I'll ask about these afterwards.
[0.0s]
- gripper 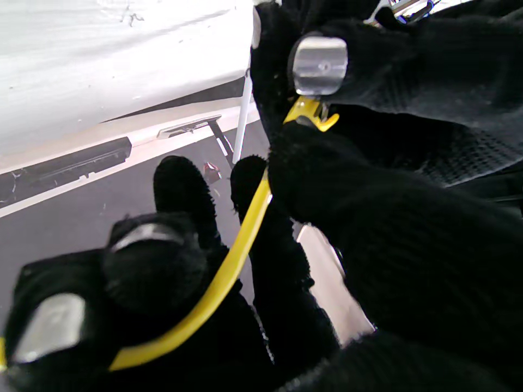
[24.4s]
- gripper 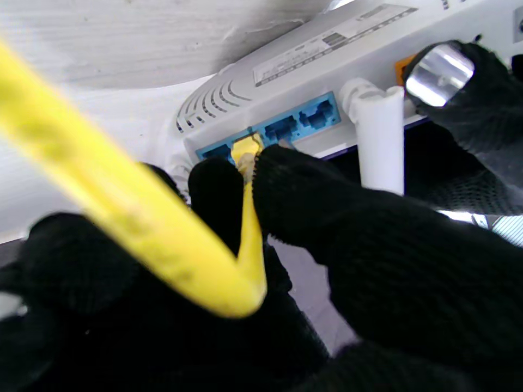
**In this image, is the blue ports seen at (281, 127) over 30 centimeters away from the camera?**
Nope.

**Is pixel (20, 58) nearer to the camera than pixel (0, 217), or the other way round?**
Pixel (20, 58).

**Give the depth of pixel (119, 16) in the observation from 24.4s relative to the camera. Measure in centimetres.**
12.2 centimeters.

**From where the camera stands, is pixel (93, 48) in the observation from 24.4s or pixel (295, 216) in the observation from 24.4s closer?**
Pixel (295, 216) in the observation from 24.4s.

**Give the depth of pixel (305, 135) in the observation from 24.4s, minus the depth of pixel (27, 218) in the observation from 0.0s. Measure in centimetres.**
-31.7 centimeters.

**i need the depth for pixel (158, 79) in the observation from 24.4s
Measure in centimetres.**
18.8 centimeters.

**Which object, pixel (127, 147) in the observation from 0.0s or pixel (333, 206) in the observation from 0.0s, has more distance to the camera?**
Pixel (127, 147) in the observation from 0.0s.

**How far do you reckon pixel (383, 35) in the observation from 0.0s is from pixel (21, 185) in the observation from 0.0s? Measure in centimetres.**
55.8 centimeters.

